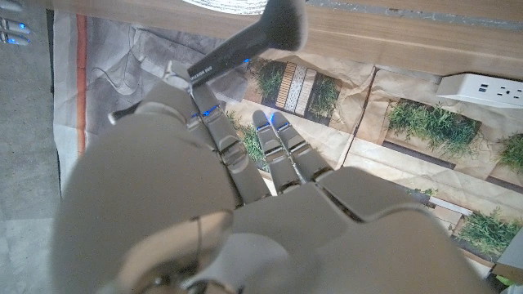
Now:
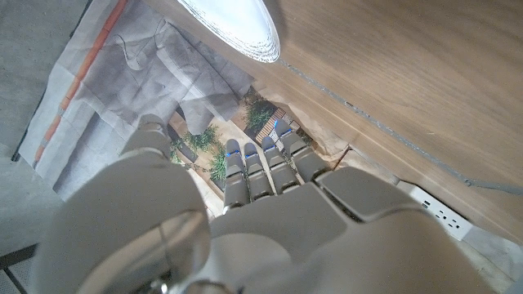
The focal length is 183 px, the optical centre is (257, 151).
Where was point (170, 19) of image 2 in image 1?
[138, 23]
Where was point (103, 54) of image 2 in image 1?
[91, 94]
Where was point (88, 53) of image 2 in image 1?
[77, 100]
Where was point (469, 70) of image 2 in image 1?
out of view
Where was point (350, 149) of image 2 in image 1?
[377, 69]
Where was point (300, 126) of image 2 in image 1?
[317, 71]
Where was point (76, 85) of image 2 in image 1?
[82, 136]
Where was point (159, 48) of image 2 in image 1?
[141, 60]
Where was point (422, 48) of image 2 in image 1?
out of view
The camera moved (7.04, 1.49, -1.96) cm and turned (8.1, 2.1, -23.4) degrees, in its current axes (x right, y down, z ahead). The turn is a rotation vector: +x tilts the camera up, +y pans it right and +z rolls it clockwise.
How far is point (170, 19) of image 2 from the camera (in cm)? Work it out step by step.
Match in image 1: (138, 23)
Lens distortion: small, but non-square pixels can throw off triangulation
Depth ~ 63.0 cm
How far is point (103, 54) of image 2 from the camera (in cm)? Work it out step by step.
Match in image 1: (91, 94)
Lens distortion: small, but non-square pixels can throw off triangulation
Depth ~ 72.5 cm
